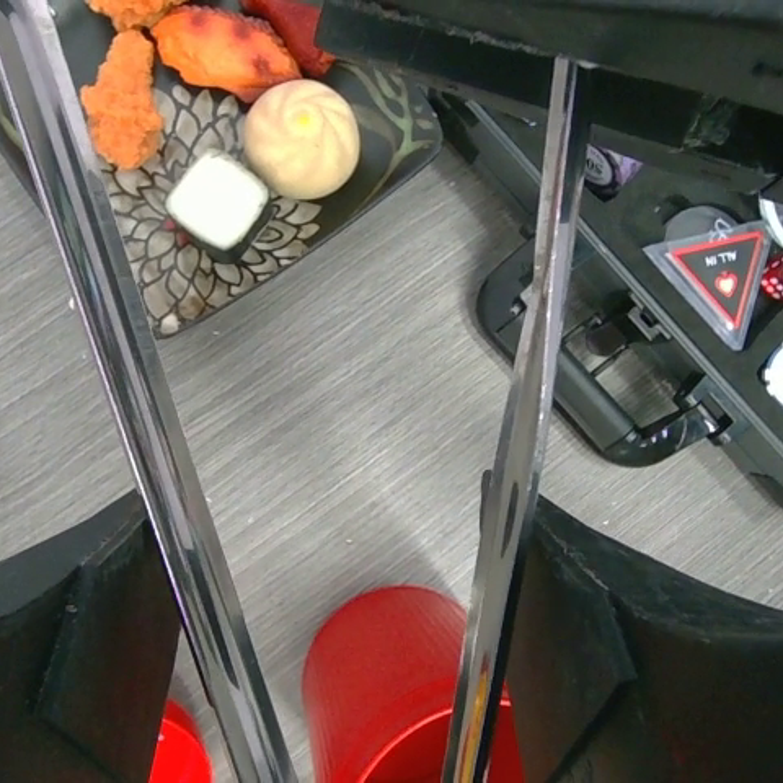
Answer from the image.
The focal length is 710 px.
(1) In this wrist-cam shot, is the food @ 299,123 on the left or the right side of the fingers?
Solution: left
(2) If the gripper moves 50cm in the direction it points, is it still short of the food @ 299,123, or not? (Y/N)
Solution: N
